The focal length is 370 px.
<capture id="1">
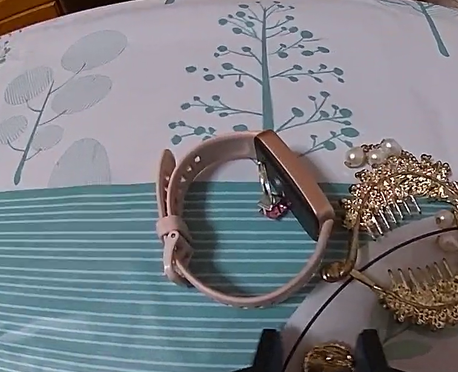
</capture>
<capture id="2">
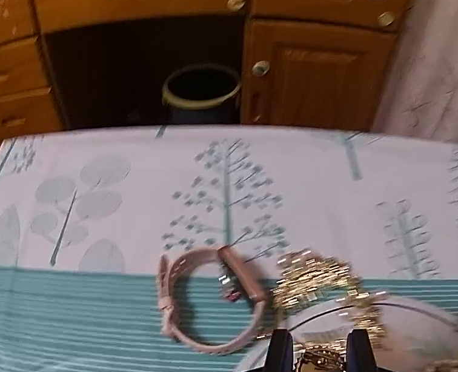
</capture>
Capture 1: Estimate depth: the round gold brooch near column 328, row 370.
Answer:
It's 11.6 cm away.
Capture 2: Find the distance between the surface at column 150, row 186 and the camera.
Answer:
Its depth is about 28.9 cm.
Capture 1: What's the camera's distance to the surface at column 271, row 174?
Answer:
The depth is 14.1 cm.
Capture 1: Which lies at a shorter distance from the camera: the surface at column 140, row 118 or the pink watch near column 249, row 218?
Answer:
The pink watch near column 249, row 218 is in front.
